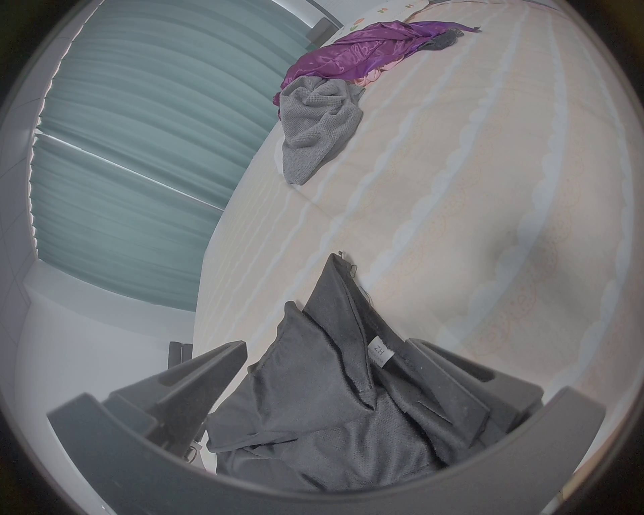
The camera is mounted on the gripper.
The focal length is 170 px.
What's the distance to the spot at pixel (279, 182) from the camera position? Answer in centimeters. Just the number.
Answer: 38.5
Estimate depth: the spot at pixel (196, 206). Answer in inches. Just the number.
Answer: 53.3
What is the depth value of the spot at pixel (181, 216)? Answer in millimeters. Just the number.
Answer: 1344
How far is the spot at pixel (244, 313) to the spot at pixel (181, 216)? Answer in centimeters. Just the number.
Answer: 163.9
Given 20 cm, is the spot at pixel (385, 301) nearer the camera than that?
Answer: Yes.
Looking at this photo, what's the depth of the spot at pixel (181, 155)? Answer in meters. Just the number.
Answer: 1.035
